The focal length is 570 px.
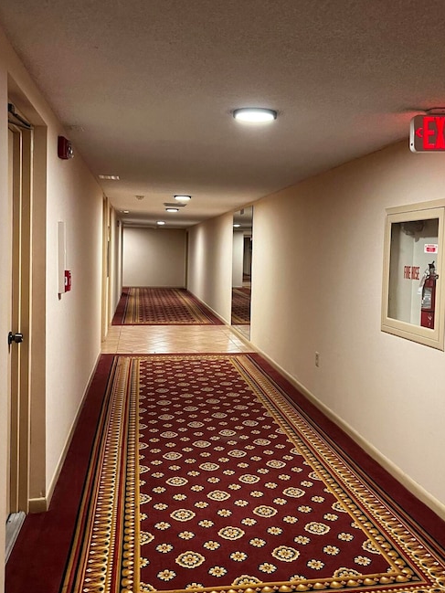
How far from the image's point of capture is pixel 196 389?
6.47 meters

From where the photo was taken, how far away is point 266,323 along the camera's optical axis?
838cm

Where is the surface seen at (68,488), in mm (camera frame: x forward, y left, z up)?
(3785, 997, -1240)

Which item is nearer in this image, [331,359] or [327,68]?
[327,68]

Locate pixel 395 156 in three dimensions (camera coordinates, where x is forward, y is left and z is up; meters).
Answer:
(4.11, -1.27, 1.03)

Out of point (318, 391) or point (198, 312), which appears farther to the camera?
point (198, 312)

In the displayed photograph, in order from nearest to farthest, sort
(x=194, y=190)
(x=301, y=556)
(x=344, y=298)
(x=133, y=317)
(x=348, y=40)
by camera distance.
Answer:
(x=348, y=40)
(x=301, y=556)
(x=344, y=298)
(x=194, y=190)
(x=133, y=317)

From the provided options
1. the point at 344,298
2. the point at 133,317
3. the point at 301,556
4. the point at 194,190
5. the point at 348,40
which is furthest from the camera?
the point at 133,317

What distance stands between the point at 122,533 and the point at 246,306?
41.8 feet

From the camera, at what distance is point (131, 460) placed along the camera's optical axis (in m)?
4.28

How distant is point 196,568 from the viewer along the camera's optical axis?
2.81 m

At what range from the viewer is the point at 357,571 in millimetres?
2785

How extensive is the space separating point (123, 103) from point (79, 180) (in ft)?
6.62

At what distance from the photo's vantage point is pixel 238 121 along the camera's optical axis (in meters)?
3.50

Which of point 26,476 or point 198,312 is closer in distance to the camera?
point 26,476

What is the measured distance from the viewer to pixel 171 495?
12.1 ft

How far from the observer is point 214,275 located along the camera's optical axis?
560 inches

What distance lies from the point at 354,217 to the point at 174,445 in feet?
8.08

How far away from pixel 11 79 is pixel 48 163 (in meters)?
0.95

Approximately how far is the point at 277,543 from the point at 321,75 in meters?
2.39

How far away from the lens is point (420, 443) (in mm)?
3695

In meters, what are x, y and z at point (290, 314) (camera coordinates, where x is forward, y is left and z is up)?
(7.09, -0.85, -0.23)

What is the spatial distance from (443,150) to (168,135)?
1.92 m
